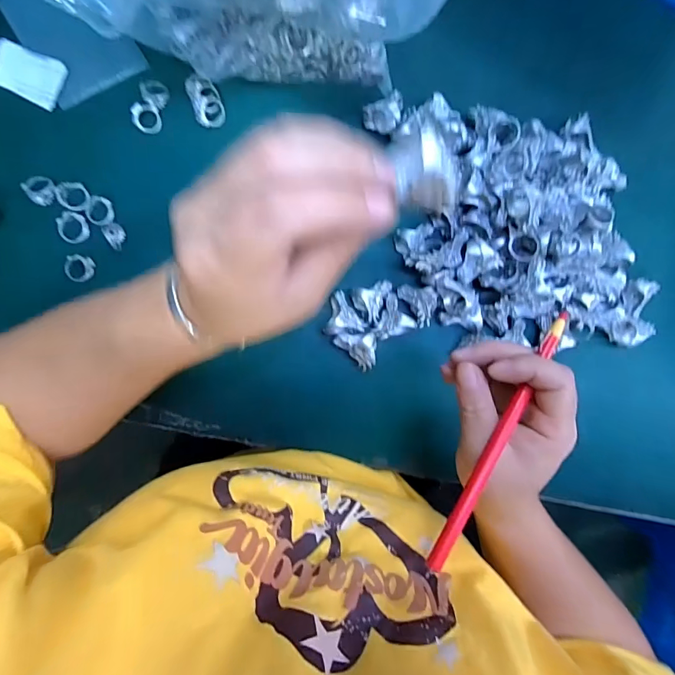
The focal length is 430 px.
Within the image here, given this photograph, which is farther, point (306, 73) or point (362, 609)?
point (306, 73)

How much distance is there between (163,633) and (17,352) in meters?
0.163

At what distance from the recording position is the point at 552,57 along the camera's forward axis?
1.347 ft

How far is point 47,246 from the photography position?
0.348 meters

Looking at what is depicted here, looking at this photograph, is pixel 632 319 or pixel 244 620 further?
pixel 632 319

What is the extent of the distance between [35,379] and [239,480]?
12.3 centimetres

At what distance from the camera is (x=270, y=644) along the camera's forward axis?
18.4 cm

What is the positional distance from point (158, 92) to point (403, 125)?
20.8 cm

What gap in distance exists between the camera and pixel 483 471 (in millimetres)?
238

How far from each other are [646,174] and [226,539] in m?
0.507

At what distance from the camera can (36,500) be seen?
0.215 metres

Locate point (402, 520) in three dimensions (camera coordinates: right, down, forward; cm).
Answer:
(4.3, 12.1, 28.3)

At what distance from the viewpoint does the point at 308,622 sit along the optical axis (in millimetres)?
201

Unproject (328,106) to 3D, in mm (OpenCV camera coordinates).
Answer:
(-8, -210, 381)

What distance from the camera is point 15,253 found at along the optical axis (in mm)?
349

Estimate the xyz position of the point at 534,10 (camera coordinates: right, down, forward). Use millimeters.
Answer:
(195, -323, 407)

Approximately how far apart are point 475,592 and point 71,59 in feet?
1.599

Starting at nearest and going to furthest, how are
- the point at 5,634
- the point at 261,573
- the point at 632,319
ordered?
the point at 5,634 < the point at 261,573 < the point at 632,319

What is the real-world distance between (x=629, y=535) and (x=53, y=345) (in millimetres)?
1293

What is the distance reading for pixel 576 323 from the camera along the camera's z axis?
0.382 m

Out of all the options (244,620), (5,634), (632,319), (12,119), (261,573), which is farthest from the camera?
(632,319)

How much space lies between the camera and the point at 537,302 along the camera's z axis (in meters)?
0.365

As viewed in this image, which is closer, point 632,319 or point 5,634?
point 5,634
